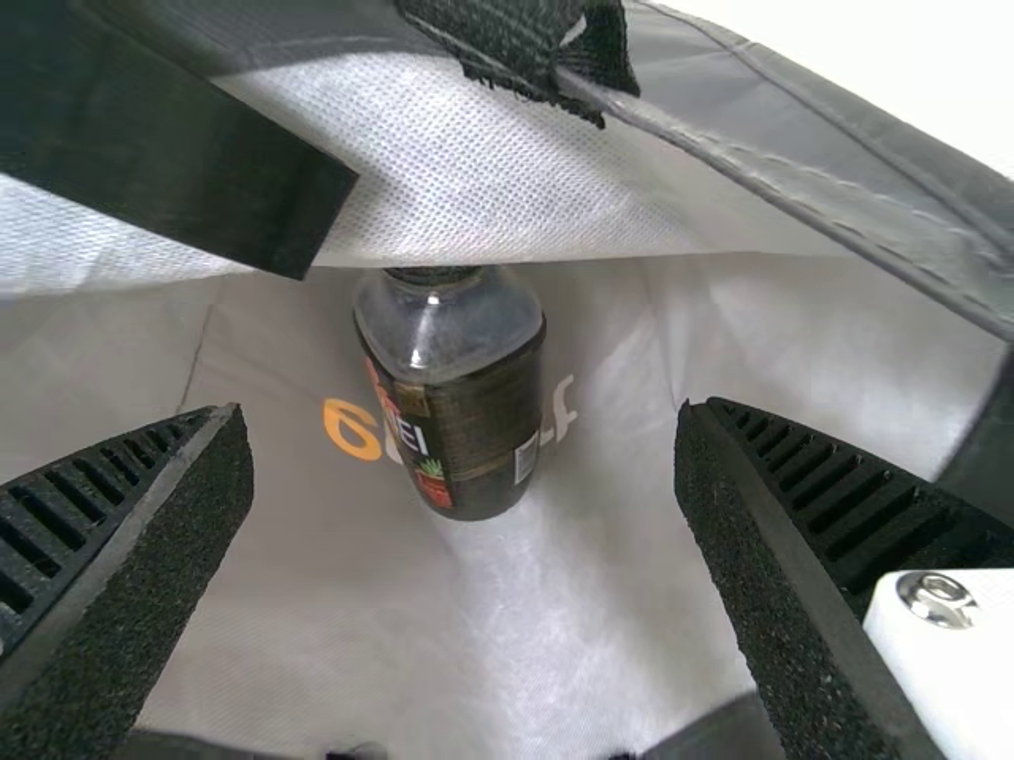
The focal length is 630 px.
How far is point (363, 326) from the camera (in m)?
0.233
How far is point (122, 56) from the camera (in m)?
0.080
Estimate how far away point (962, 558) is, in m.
0.071
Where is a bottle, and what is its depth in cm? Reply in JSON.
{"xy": [452, 336], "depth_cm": 22.0}
